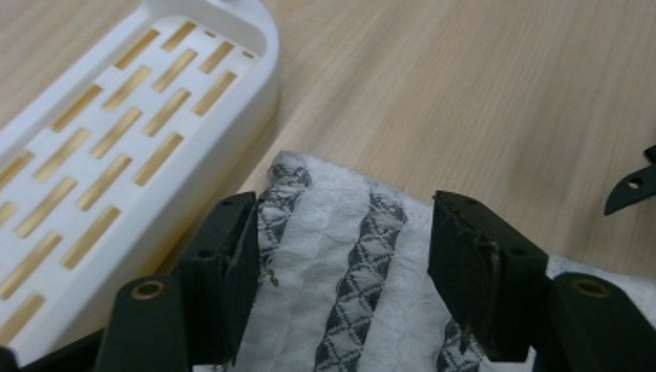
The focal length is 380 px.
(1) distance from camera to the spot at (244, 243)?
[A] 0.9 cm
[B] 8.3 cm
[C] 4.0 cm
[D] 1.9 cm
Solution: B
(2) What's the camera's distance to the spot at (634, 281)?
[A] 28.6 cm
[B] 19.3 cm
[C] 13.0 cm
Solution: C
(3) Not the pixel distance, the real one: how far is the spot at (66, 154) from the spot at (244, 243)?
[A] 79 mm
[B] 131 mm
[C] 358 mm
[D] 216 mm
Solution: A
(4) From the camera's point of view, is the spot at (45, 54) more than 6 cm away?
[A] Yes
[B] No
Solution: A
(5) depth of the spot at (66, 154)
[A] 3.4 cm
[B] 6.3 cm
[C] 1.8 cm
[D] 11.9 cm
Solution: D
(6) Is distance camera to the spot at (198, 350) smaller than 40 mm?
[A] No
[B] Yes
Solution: A
